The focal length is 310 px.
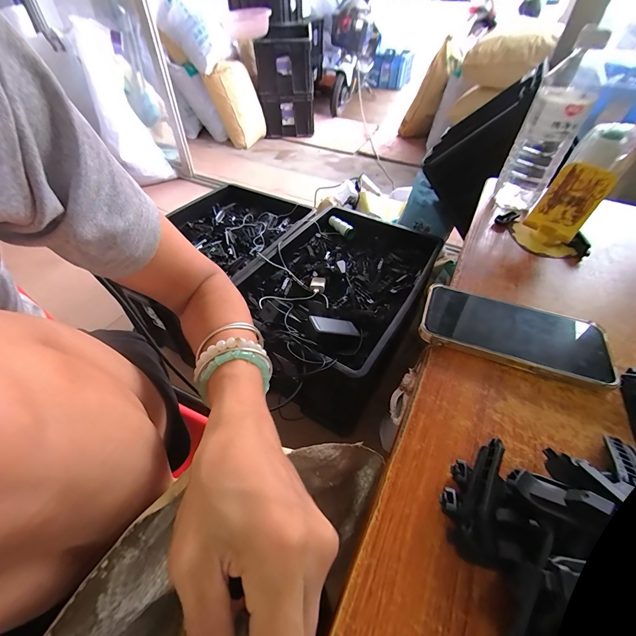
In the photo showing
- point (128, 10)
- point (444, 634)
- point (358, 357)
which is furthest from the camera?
point (128, 10)

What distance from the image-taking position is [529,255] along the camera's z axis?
1.362ft

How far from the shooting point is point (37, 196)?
155 mm

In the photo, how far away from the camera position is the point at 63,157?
17.6cm

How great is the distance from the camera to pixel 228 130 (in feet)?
7.58

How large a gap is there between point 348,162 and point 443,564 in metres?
2.35

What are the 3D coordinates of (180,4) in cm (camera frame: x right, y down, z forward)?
(-88.4, -201.2, 196.0)

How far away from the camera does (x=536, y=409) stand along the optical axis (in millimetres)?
261

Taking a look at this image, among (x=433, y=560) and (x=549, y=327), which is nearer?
(x=433, y=560)

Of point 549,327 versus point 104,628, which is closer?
point 104,628

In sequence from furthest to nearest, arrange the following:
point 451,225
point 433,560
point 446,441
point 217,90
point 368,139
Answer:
point 368,139, point 217,90, point 451,225, point 446,441, point 433,560

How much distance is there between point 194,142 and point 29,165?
2555mm

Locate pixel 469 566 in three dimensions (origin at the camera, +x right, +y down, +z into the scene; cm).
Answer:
(9.3, 15.3, 18.8)

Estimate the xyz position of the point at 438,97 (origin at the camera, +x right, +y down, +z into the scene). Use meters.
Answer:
(0.826, -1.518, 2.100)

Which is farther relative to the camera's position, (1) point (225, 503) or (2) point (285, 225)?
(2) point (285, 225)

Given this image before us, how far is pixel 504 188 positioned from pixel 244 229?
0.79 m

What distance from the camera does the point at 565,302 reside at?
0.35 m

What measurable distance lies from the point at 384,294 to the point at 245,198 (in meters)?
0.68

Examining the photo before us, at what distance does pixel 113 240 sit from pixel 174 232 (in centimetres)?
7.1

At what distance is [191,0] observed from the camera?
1.98 m

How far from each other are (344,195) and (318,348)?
2.761ft

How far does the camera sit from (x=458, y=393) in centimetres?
26.9

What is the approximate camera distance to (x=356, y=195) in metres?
1.23
